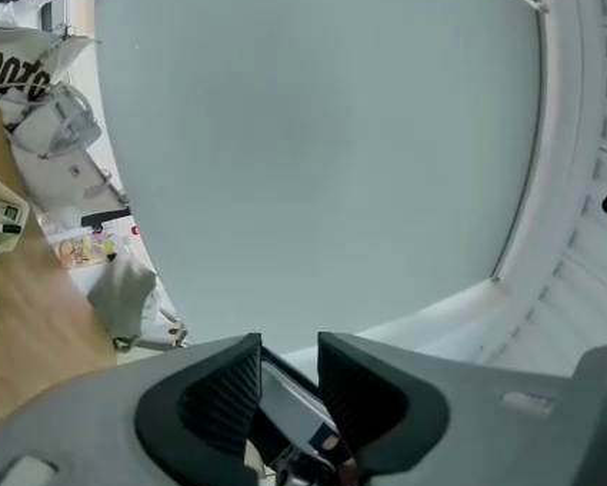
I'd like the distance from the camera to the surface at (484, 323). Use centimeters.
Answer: 115.6 cm
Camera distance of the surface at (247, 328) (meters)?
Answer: 0.952 m
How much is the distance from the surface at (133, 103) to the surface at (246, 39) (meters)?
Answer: 0.380 m
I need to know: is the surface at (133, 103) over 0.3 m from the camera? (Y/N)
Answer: Y
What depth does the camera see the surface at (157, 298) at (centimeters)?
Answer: 73.2 cm
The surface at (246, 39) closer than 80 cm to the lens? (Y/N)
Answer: Y
